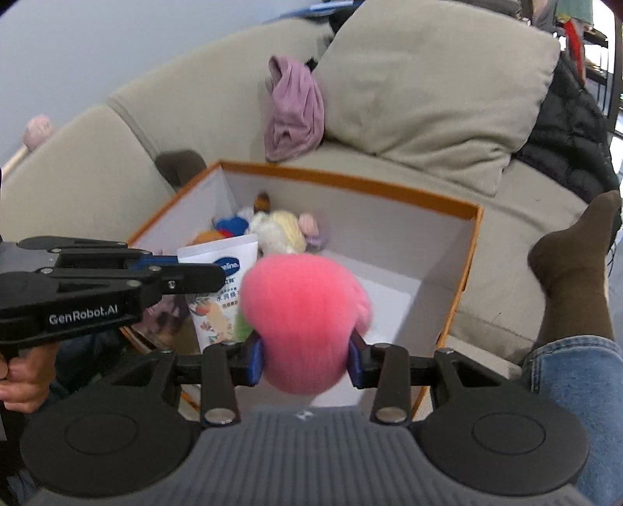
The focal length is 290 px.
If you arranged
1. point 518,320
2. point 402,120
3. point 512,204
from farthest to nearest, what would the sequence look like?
point 402,120 → point 512,204 → point 518,320

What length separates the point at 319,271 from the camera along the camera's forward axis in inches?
5.32

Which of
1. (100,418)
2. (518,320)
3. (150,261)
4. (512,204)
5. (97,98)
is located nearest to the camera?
(100,418)

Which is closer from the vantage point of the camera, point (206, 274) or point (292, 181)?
point (206, 274)

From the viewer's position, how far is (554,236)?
0.26 metres

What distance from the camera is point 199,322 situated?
0.619 ft

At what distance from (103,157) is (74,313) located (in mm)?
406

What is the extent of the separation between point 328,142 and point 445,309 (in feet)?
1.25

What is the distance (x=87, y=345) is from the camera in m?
0.27

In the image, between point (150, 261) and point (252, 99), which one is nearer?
point (150, 261)

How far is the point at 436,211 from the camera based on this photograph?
21.1cm

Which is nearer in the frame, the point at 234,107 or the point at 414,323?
the point at 414,323

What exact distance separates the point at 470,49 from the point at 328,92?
0.893 ft

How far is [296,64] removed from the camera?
45.8 centimetres

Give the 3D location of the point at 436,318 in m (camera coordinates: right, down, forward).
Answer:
(0.123, 0.054, 0.255)

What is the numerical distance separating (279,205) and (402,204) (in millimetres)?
147

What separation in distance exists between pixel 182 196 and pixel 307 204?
14.5 centimetres

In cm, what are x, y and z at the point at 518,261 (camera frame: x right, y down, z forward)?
(25.3, 0.0, 28.1)

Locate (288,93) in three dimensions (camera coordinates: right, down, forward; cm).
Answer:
(-3.5, -30.4, 46.0)

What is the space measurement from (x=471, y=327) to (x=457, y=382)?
0.24 metres

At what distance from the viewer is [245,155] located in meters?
0.53

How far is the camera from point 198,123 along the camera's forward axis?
0.46 m

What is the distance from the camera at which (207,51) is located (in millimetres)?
459
